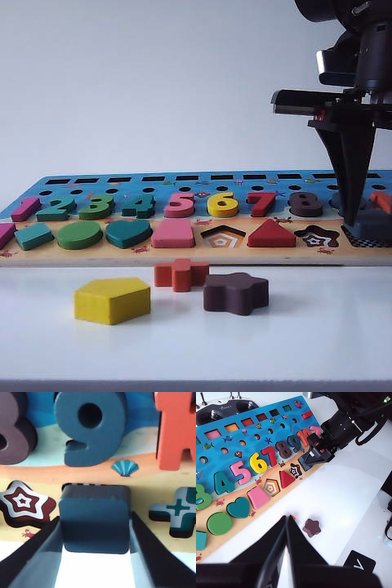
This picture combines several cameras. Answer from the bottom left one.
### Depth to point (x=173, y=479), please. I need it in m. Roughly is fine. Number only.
0.13

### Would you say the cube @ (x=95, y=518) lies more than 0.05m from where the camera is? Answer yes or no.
yes

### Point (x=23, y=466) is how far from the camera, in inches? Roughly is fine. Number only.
5

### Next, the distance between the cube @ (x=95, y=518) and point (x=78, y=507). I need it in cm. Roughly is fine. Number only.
1

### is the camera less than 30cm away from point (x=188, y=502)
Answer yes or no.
yes

